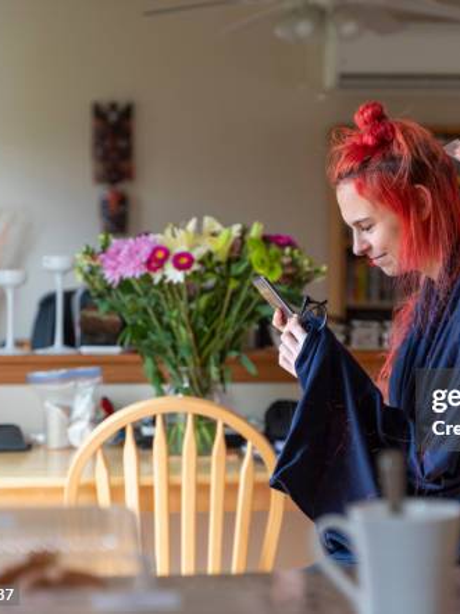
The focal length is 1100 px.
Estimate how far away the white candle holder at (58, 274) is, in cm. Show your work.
Edge pixels: (54, 254), (54, 354)
Actual size ≈ 25.3 cm
Size in the image = 354 - 254 = 100 px
Distance = focal length × actual size / size in the image = 1100 × 25.3 / 100 = 278.3 cm
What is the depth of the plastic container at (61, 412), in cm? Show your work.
Edge pixels: (64, 368), (64, 448)
Actual size ≈ 18.6 cm
Size in the image = 448 - 368 = 80 px
Distance = focal length × actual size / size in the image = 1100 × 18.6 / 80 = 255.8 cm
